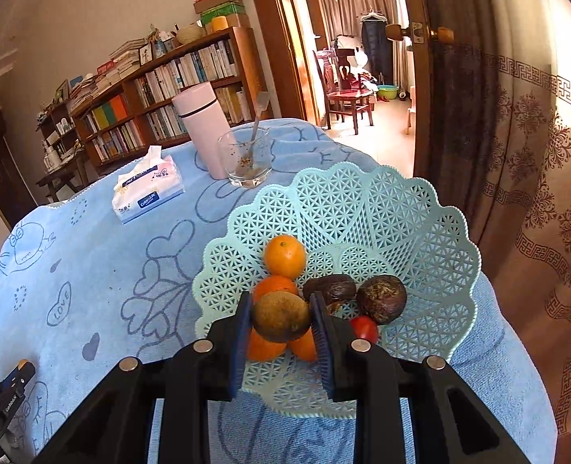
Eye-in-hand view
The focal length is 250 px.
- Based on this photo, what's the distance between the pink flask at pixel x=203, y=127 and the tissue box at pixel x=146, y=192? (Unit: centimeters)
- 14.0 cm
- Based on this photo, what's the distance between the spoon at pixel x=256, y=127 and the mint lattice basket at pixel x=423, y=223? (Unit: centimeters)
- 28.1 cm
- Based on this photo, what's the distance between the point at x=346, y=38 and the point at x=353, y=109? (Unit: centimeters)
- 271.5 cm
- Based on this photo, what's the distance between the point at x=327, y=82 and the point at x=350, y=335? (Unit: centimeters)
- 294.7 cm
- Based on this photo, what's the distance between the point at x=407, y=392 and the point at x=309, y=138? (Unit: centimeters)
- 44.4 cm
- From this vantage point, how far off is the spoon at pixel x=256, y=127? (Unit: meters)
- 0.360 m
